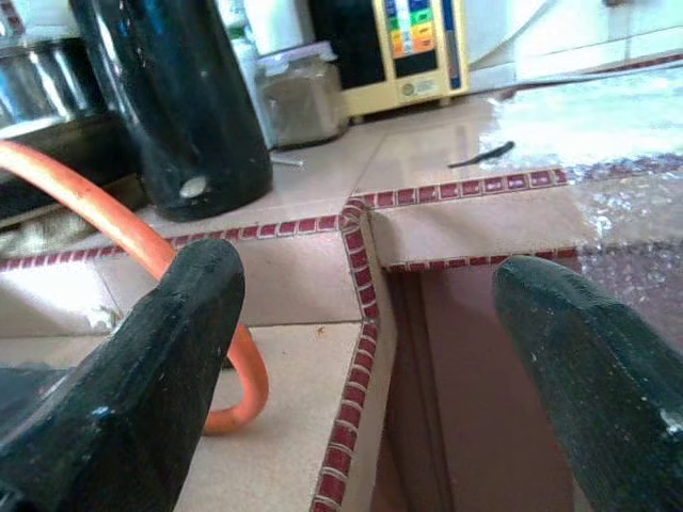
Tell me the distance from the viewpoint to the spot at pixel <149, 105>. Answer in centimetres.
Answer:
41.6 centimetres
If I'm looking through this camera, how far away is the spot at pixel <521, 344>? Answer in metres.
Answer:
0.094 metres
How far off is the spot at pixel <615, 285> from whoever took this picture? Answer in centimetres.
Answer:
38.3 centimetres
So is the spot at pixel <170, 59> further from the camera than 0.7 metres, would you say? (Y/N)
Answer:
N
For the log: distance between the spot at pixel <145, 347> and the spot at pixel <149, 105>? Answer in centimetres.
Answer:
41.9 centimetres
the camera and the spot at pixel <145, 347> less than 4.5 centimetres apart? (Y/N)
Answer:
N
